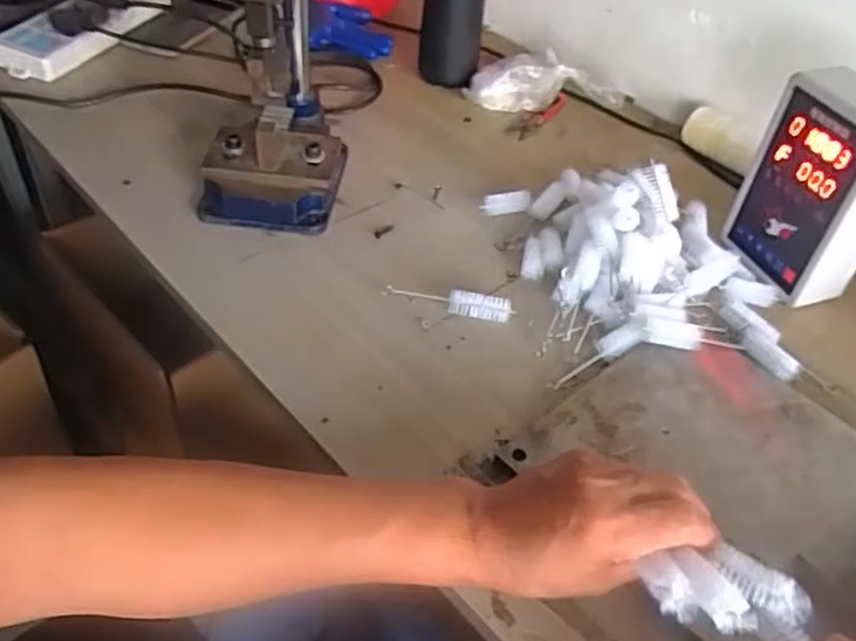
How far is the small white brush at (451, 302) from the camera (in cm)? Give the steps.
Edge pixels: (386, 291), (513, 311)
True span across the line of sight ≈ 10.6 cm
Span in the image = √((513 - 386)² + (311 - 291)²) = 129 px
Focal length ≈ 730 px
Distance from the camera = focal length · true span / span in the image = 730 · 10.6 / 129 = 60.0 cm
